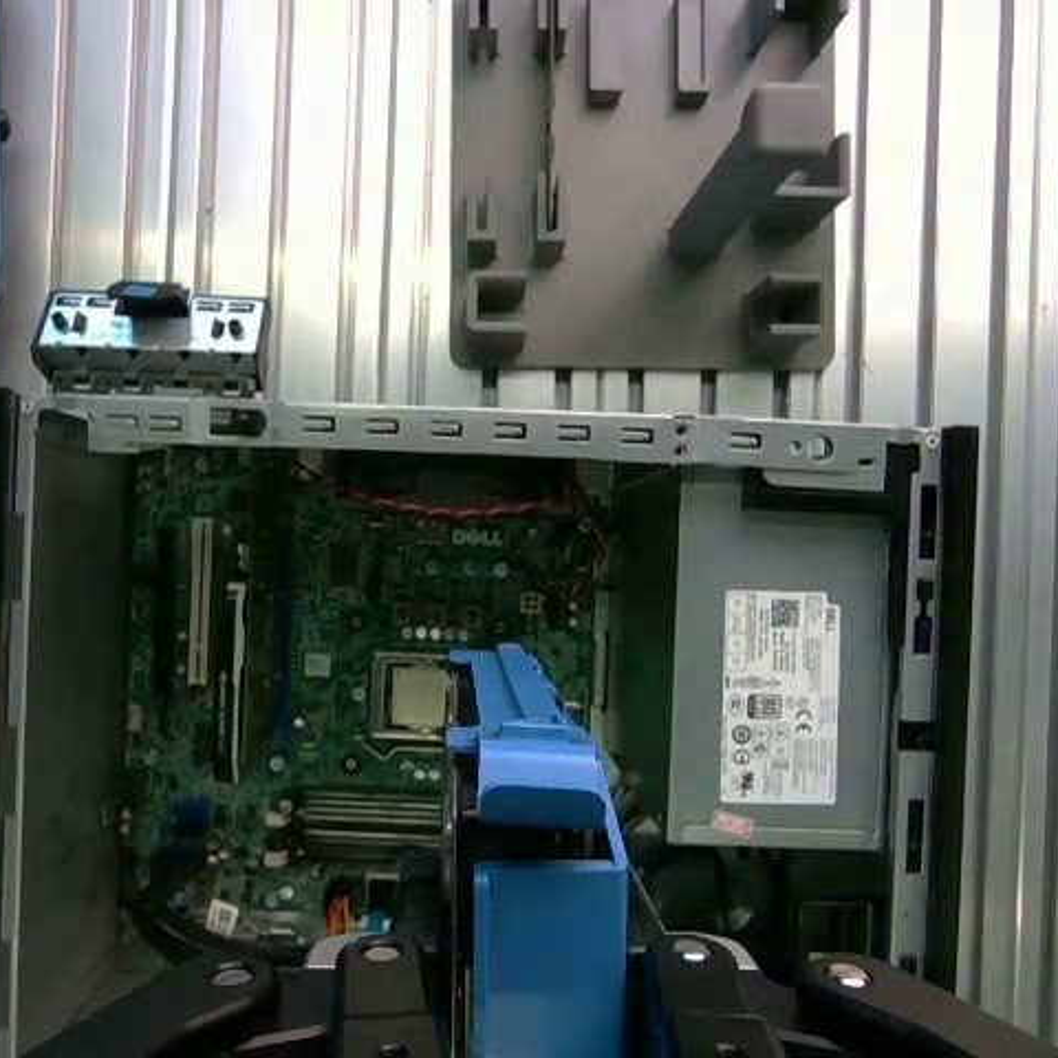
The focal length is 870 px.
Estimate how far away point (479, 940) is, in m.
0.12
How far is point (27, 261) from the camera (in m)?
0.47
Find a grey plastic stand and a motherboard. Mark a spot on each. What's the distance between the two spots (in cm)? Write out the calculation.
Grey plastic stand: pixel (651, 164), depth ≈ 46.7 cm
Motherboard: pixel (307, 594), depth ≈ 45.5 cm
Offset in the image plane ≈ 29.4 cm
Depth offset = 46.7 − 45.5 = 1.2 cm
Total distance = √(offset in the image plane² + depth offset²) = √(29.4² + 1.2²) = 29.4 cm
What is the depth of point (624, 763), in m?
0.41
